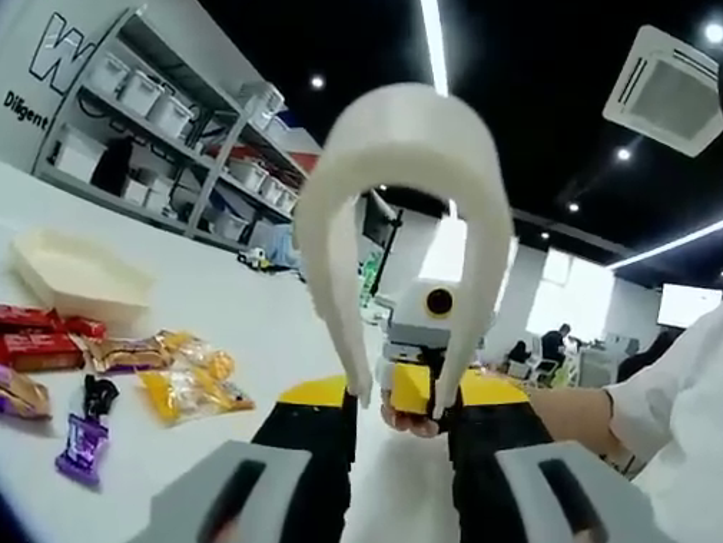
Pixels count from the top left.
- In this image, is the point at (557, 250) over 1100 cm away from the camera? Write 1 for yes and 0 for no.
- 0
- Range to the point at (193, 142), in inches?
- 92.1 in, roughly.
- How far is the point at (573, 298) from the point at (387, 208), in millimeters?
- It comes to 4385 mm.
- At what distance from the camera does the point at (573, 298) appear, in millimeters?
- Roughly 4510 mm.
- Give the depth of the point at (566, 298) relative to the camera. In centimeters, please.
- Roughly 455.0 cm.
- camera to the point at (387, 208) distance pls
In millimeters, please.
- Depth: 2263 mm.
